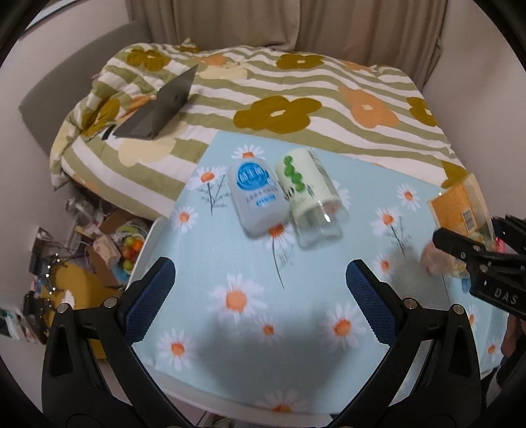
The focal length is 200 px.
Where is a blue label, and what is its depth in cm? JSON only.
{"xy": [252, 177], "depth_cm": 22.9}
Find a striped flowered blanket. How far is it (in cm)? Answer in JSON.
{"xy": [368, 113], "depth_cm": 68.9}
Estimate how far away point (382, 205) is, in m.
0.278
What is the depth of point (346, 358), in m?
0.172
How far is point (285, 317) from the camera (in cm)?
20.5
